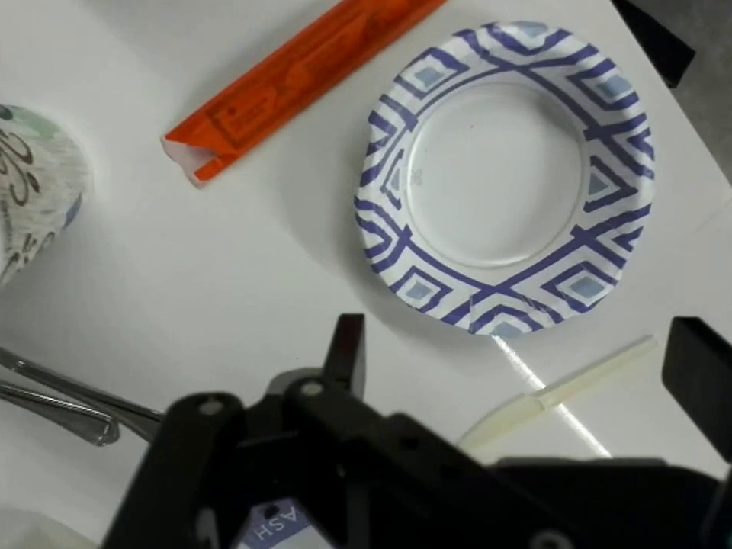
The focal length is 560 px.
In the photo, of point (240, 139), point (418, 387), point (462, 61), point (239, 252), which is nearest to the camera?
point (462, 61)

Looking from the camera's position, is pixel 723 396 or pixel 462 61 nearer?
pixel 723 396

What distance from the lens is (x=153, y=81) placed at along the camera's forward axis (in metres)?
0.276

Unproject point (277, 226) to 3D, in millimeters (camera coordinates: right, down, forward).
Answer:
(-47, -25, 301)

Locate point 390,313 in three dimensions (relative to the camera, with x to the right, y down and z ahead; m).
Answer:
(0.014, 0.022, 0.320)

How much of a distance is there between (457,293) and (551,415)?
4.99 inches

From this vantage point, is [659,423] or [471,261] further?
[659,423]

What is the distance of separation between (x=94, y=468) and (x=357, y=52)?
27.4 centimetres

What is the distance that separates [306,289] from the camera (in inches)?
12.31

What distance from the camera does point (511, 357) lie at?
336mm

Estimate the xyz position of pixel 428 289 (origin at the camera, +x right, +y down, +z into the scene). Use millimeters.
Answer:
(32, 7, 278)

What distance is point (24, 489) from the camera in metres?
0.336

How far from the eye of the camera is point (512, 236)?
11.84 inches

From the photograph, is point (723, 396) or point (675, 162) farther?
point (675, 162)

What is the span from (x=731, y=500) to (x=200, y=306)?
0.276 metres

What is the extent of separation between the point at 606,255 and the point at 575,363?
0.296ft

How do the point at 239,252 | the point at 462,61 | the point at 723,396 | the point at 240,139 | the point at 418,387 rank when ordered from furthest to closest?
the point at 418,387 > the point at 239,252 > the point at 240,139 > the point at 462,61 > the point at 723,396

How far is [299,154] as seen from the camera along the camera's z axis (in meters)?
0.290

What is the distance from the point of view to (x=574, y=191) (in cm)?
29.5

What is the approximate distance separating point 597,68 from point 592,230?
8.2cm

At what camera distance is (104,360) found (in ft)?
1.038

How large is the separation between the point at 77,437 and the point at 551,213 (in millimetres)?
293

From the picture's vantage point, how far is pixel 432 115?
0.904 feet
